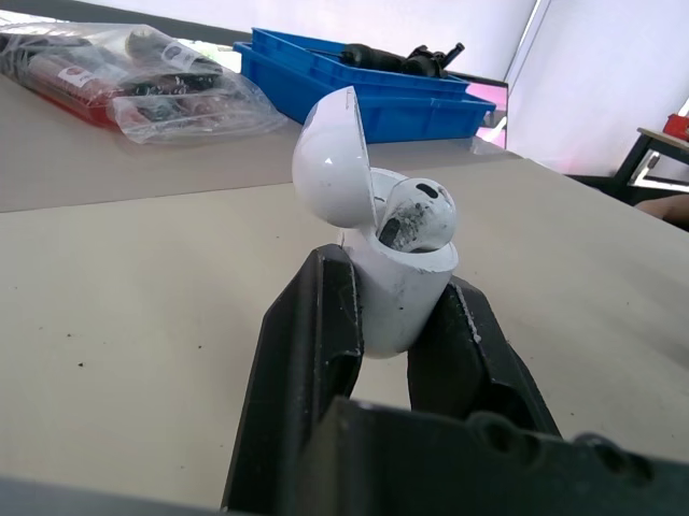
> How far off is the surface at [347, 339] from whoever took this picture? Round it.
Close to 6 centimetres.
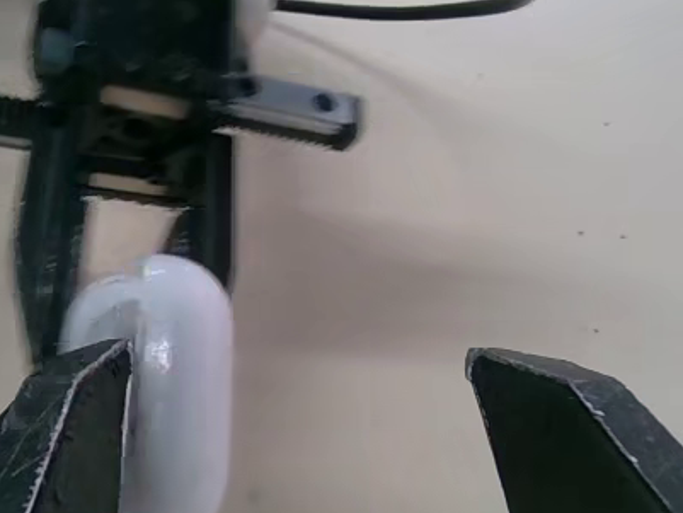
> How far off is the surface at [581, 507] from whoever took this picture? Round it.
Close to 8 centimetres.
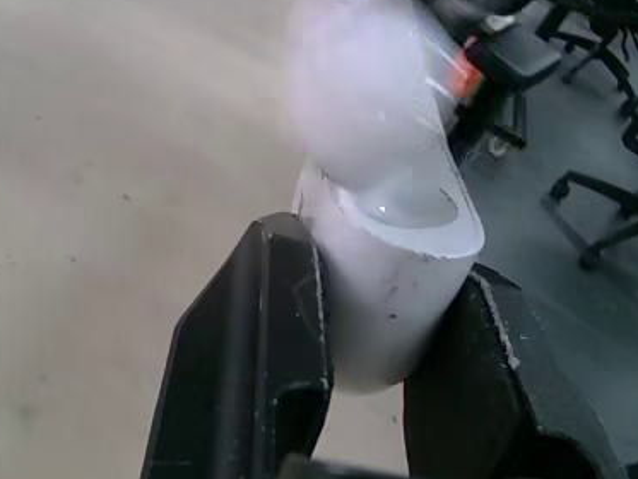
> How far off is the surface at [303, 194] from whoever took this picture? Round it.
Close to 8 centimetres.
